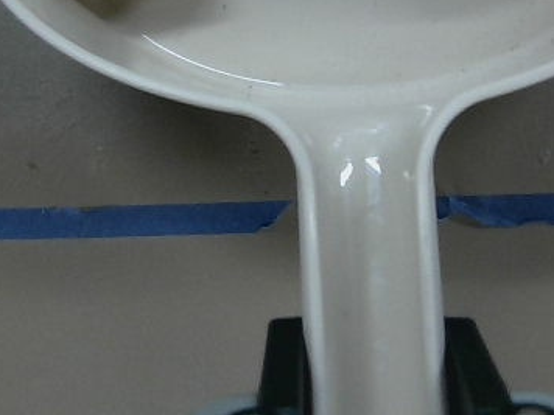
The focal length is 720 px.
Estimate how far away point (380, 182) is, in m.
0.16
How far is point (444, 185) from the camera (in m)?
0.23
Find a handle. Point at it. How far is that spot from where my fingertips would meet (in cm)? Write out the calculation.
Where the fingertips would meet: pixel (370, 364), depth ≈ 16.0 cm
Handle: pixel (371, 286), depth ≈ 15.2 cm
Ahead = object depth − fingertip depth = 15.2 − 16.0 = -0.8 cm
Right of the fingertips ≈ 0.0 cm
Down from the fingertips ≈ -1.9 cm
Distance = √(ahead² + right² + down²) = √((-0.8)² + 0.0² + (-1.9)²) = 2.1 cm
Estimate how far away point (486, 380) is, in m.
0.13
